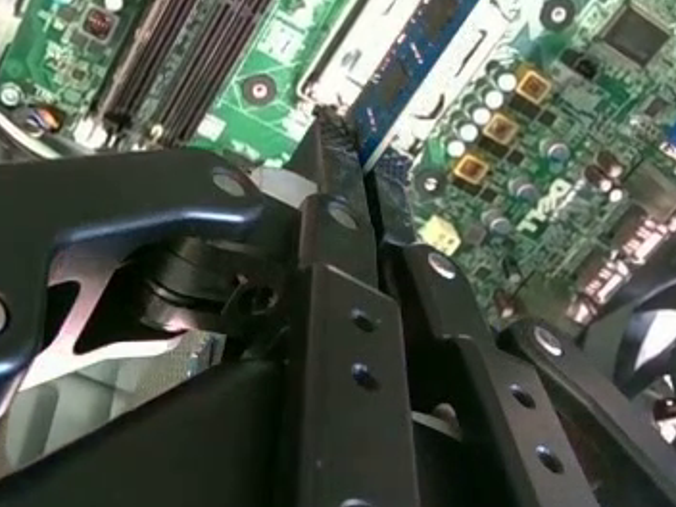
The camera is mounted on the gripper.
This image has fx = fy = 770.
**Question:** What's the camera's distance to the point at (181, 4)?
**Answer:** around 23.7 centimetres

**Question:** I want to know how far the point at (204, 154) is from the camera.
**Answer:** around 11.7 centimetres

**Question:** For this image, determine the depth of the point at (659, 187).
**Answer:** around 29.2 centimetres

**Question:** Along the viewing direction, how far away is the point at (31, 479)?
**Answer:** around 6.2 centimetres

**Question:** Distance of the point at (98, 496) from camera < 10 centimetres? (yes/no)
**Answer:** yes

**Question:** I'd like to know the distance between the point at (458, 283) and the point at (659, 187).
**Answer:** around 19.7 centimetres

